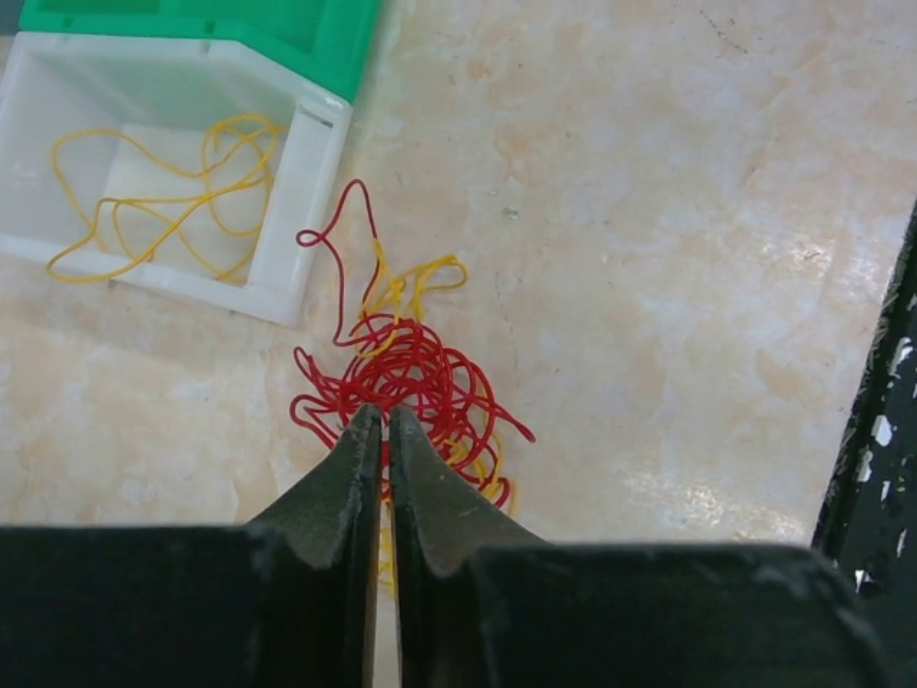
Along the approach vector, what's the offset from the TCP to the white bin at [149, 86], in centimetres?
23.8 cm
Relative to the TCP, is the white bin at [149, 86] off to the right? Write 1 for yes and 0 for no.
0
